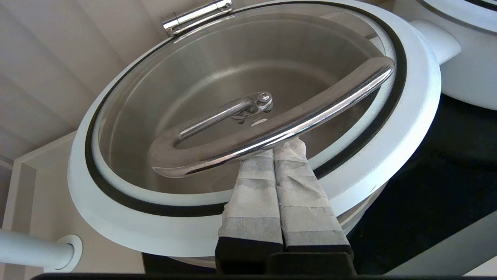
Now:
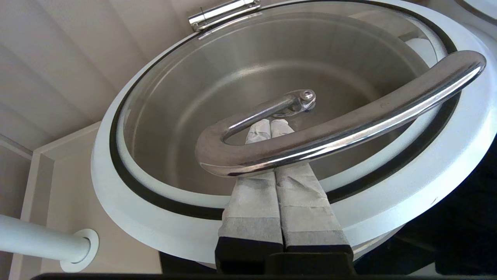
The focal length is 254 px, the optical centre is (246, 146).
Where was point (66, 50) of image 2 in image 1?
[42, 59]
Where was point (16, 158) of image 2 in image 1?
out of view
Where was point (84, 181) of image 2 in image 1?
[67, 187]
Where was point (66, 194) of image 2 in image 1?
[49, 202]
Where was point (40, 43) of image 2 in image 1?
[15, 53]
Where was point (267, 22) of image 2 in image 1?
[238, 26]
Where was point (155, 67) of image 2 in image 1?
[129, 73]
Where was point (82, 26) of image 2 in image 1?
[57, 34]
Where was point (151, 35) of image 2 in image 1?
[128, 41]
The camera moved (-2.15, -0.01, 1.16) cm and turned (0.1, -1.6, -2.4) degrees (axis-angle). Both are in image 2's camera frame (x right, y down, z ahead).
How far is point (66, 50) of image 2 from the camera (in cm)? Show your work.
Same point in image 1: (42, 59)
Lens distortion: small
Without the rotation = (42, 59) rotated by (-0.1, 1.6, 2.4) degrees = (57, 53)
Disparity in x = 57 − 66 = -9 px, too small to triangulate
Depth ≈ 37.3 cm
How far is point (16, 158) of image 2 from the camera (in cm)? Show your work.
Same point in image 1: out of view, so can't triangulate
Depth ≈ 44.5 cm
